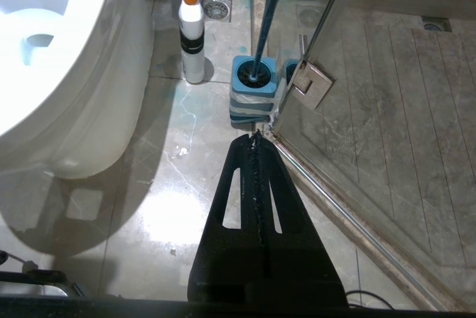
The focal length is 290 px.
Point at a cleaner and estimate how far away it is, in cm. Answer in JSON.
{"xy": [192, 17], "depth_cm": 61.5}
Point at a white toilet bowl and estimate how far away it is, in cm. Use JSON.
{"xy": [44, 66], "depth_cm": 35.6}
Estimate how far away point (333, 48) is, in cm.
41.9
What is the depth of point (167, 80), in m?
0.82
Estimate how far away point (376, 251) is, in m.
0.63
